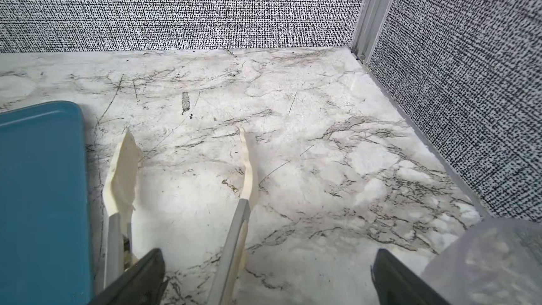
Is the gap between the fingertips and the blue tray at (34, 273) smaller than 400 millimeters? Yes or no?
yes

